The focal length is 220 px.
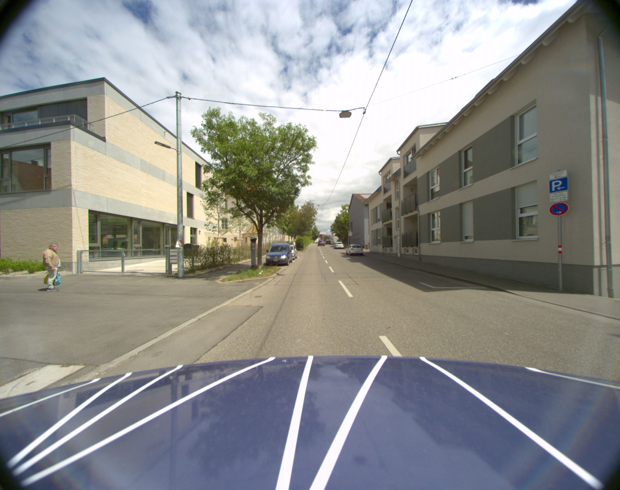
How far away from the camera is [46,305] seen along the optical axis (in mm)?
6312

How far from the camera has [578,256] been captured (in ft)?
21.6

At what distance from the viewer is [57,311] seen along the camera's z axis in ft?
18.9

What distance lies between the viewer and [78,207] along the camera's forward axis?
11.9 meters

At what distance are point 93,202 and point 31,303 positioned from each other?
875cm

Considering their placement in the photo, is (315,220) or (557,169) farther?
(315,220)

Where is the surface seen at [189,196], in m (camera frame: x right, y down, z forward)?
(-12.81, -5.35, 22.85)

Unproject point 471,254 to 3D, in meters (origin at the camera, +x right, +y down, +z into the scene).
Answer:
(8.19, 0.36, 11.12)

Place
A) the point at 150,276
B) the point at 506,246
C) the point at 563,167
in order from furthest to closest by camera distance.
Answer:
the point at 150,276 > the point at 506,246 > the point at 563,167

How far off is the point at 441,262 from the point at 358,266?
5.28m

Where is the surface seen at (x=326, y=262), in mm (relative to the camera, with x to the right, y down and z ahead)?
(1371, 1351, 19309)

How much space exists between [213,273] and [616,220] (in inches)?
628

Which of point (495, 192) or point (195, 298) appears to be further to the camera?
point (495, 192)

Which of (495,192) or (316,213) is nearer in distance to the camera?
(495,192)

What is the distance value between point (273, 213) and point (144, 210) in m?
11.0

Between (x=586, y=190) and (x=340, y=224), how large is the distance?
211ft

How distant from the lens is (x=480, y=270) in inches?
415

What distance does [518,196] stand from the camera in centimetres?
868

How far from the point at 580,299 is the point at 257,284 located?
34.9 feet

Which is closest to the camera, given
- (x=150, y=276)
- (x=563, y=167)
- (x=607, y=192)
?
(x=607, y=192)

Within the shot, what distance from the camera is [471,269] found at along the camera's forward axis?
36.7 ft

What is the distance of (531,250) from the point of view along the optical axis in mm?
8024

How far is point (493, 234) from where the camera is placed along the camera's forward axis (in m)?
9.75
